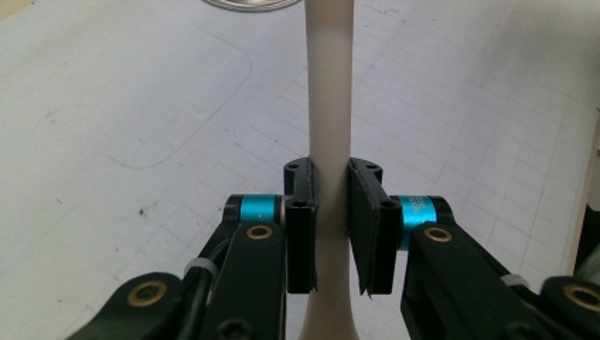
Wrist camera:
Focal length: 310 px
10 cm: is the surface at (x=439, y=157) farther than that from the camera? yes
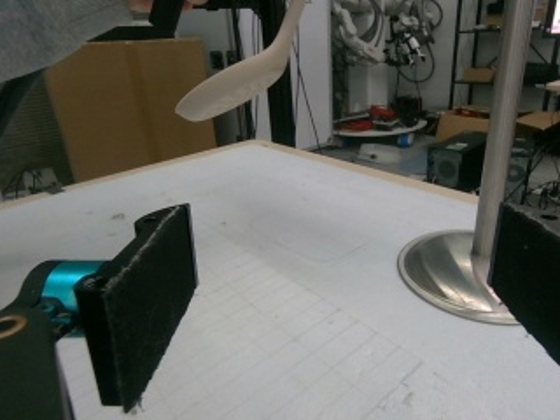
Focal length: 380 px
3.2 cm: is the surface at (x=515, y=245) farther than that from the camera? yes
